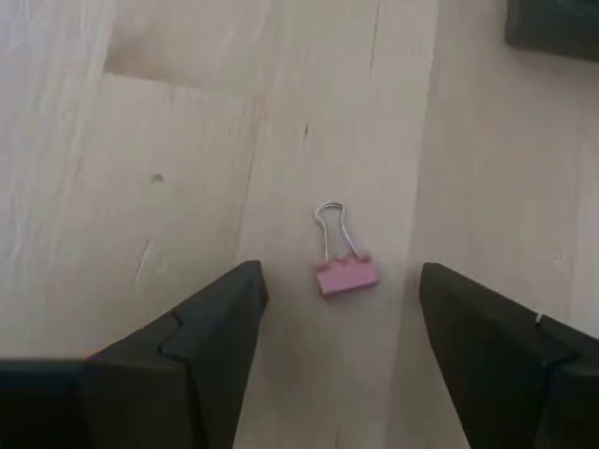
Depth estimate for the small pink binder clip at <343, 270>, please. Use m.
0.107 m
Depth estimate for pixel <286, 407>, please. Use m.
0.102 m
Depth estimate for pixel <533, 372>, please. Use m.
0.063 m
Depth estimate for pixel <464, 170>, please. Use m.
0.112 m
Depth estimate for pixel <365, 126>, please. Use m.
0.113 m
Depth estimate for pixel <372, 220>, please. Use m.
0.109 m
